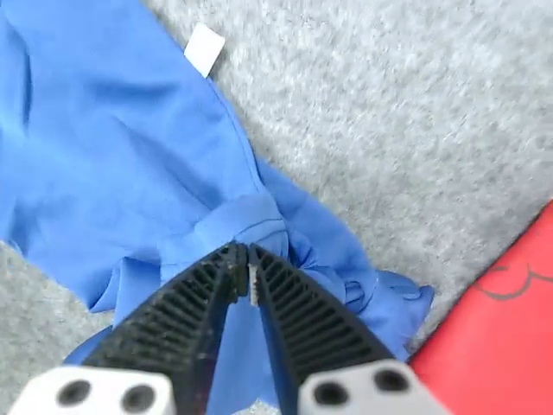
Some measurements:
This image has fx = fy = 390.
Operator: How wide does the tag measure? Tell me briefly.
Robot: The physical width of the tag comes out to 15 mm.
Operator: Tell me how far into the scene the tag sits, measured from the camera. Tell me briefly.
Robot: The distance between the lens and the tag is 182 mm.
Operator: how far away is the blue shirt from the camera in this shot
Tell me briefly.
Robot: Relative to the camera, the blue shirt sits at a depth of 186 mm.
